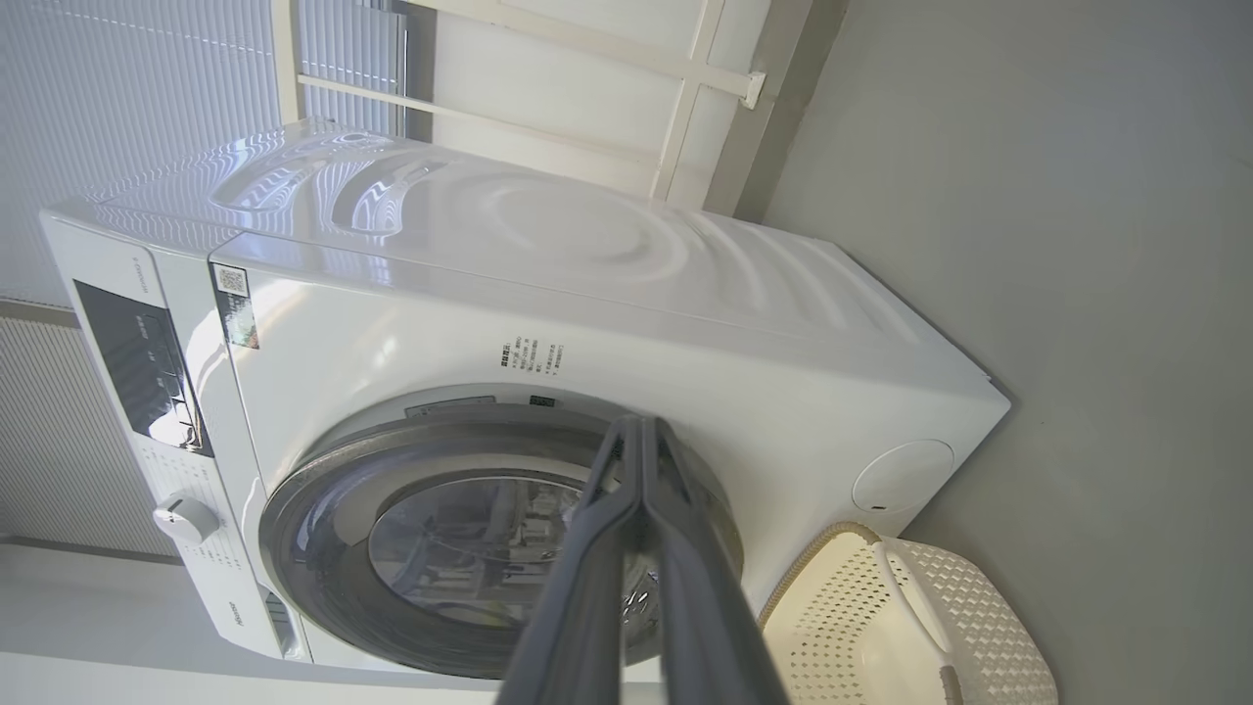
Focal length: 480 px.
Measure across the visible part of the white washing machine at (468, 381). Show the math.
Physical span ≈ 79.1 cm
Opposite edges: (142, 468), (869, 276)
Span in the image = √((869 − 142)² + (468 − 276)²) = 752 px
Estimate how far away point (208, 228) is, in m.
0.345
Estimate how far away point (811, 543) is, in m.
0.502
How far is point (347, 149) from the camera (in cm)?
53.4
